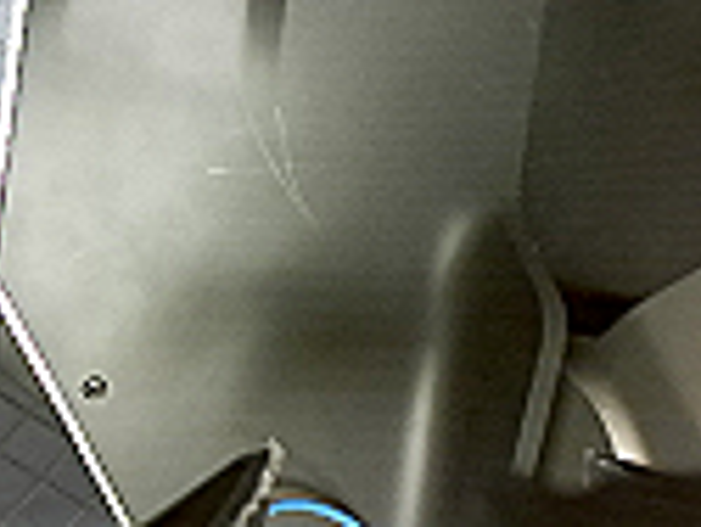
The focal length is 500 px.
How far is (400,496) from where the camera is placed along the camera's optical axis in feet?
0.757

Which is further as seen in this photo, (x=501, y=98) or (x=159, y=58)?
(x=501, y=98)

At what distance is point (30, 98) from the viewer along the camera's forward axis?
0.192 m

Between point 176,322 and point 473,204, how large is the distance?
0.143 m

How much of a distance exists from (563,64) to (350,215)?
16.4 cm

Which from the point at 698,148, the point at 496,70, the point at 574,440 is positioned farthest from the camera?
the point at 698,148

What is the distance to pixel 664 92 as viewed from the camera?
30.6 cm

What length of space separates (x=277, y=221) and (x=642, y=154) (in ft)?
0.731

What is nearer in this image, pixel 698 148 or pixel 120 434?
pixel 120 434

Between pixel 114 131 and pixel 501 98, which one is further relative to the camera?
pixel 501 98

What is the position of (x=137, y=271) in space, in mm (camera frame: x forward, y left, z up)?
(204, 88, -4)

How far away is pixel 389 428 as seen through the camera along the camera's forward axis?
0.755 ft

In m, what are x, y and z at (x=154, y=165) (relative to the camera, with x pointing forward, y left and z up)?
(0.205, 0.081, 0.040)

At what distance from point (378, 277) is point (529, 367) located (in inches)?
2.91

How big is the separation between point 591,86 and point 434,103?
11.9 centimetres

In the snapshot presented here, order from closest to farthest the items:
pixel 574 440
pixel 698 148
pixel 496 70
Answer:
1. pixel 574 440
2. pixel 496 70
3. pixel 698 148

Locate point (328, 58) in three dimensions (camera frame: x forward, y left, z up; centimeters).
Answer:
(22.2, 1.0, 9.0)

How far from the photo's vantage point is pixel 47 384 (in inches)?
7.69

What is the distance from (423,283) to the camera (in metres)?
0.232

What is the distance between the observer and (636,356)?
0.185 meters

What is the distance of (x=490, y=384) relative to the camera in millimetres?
214

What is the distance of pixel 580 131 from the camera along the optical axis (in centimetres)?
29.1
